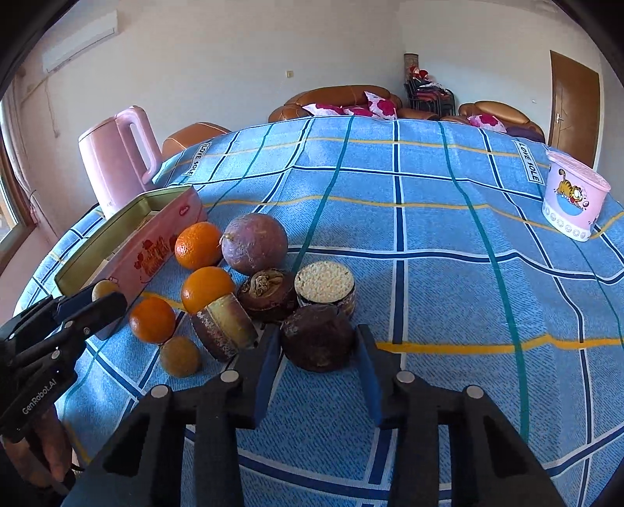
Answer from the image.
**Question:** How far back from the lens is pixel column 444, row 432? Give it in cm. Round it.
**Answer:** 8 cm

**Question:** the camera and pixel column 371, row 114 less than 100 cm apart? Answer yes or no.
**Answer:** No

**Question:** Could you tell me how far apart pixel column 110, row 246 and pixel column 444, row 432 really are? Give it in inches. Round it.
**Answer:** 17 in

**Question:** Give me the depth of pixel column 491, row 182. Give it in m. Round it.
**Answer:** 0.25 m

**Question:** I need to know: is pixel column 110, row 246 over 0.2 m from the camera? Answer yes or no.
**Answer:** Yes

